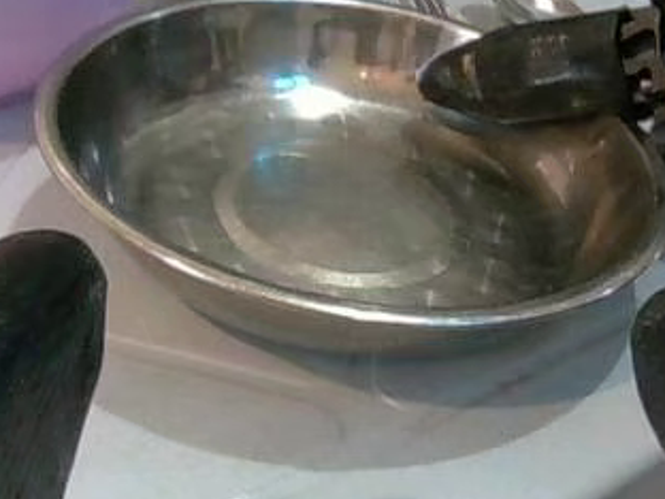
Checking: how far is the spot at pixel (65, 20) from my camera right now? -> It's about 25.7 cm away.
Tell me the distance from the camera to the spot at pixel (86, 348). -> Approximately 9.4 cm.
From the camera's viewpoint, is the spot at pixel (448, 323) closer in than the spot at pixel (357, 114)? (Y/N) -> Y
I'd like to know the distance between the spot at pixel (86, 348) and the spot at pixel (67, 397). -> My estimate is 0.8 cm.
